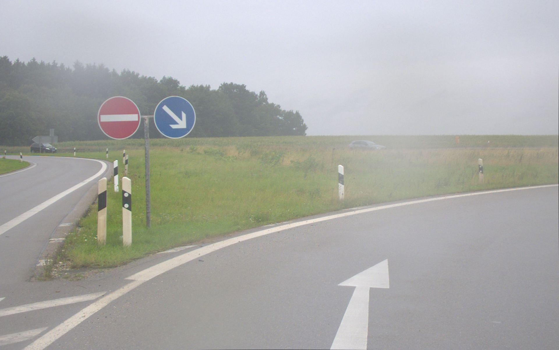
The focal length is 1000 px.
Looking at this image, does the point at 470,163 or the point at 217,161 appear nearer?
the point at 217,161

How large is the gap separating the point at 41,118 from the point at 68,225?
73.8 inches

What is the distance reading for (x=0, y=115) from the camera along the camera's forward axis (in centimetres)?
1690

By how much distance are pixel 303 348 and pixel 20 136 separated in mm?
10584

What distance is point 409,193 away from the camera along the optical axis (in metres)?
28.1

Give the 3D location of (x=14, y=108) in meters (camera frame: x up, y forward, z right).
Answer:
(1.06, 17.01, -4.48)

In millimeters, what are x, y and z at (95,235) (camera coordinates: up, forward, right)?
(-1089, 17066, -3122)

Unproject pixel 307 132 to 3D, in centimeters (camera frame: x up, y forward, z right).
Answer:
(68, 1754, 53)

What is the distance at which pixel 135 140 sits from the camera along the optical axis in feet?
57.3

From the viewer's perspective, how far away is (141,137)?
1745 cm

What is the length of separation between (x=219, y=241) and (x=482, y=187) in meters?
17.2

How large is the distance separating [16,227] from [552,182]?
22.2m

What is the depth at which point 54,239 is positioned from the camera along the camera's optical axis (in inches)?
674

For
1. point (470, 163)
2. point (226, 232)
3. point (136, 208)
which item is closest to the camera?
point (136, 208)

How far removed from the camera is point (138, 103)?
17404 mm

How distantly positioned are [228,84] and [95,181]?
9.32ft

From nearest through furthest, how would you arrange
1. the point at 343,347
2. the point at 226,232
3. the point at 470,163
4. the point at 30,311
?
the point at 343,347
the point at 30,311
the point at 226,232
the point at 470,163

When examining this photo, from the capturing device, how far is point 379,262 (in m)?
13.7

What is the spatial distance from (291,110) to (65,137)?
3967mm

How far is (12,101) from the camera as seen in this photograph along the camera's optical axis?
17.0 meters

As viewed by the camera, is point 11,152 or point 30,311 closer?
point 30,311

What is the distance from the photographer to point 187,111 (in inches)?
695
